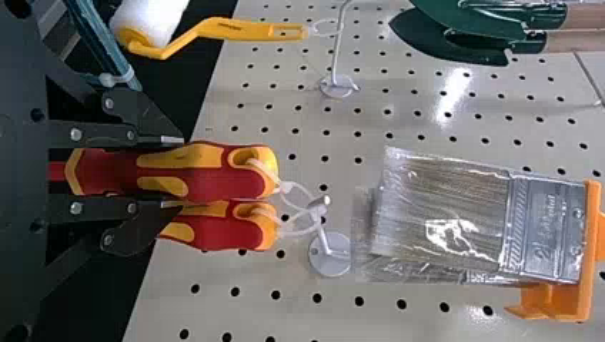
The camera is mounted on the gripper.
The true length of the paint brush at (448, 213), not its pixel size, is 9.3 cm.
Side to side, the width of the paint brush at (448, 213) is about 4.9 cm.
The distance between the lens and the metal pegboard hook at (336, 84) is 31.6 cm.
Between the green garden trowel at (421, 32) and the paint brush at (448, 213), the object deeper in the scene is the green garden trowel.
